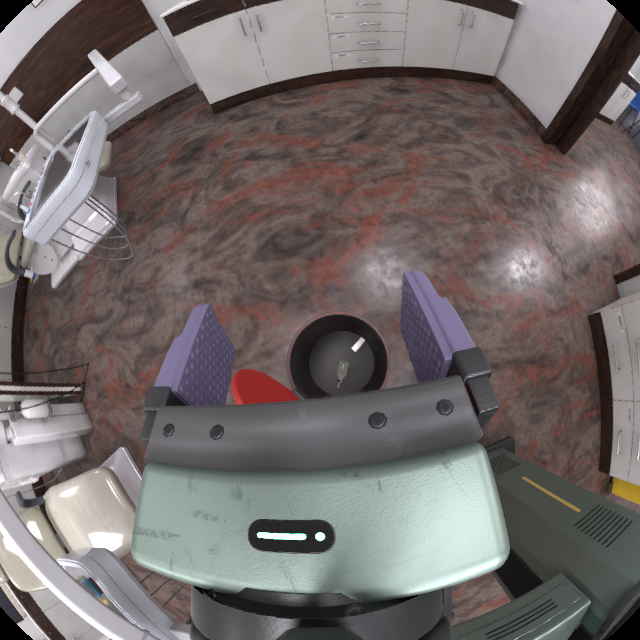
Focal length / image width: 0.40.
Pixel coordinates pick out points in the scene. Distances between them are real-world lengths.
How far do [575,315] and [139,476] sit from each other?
2.332 m

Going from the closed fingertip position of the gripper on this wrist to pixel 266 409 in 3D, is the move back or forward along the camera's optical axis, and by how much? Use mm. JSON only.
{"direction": "back", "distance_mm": 65}

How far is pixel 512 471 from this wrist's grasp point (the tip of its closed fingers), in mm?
681

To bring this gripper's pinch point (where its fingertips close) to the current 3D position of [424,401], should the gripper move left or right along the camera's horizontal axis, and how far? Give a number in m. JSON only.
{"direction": "right", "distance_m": 0.032}

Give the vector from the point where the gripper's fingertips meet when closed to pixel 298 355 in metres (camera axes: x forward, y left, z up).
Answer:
(0.589, 0.055, -0.102)

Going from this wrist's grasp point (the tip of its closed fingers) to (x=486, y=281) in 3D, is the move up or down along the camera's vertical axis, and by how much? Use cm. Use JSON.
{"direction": "up", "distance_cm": 16.0}

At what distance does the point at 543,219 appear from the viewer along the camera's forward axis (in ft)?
3.077

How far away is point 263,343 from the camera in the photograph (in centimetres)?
98.4

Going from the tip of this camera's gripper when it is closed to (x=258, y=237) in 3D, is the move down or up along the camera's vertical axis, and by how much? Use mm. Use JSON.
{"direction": "up", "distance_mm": 357}

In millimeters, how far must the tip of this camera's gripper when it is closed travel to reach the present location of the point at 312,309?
856

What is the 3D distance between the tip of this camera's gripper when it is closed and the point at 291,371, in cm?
51.4

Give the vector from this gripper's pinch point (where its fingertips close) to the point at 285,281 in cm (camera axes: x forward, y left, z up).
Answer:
(88.6, 13.2, 15.1)

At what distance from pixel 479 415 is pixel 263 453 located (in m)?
0.061

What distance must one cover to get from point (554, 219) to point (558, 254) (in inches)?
8.91

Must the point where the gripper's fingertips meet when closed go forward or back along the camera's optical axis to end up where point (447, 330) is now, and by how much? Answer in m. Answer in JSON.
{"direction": "back", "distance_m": 0.048}

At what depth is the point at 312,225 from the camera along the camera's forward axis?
1.048 meters

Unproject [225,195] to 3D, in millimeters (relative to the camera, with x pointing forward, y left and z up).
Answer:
(1135, 473, 623)

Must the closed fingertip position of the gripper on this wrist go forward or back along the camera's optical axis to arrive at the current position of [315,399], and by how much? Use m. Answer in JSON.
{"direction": "back", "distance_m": 0.064}

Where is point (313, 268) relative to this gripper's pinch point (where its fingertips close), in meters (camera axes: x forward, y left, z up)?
(0.882, 0.020, 0.202)

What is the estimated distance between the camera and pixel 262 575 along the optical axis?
34mm
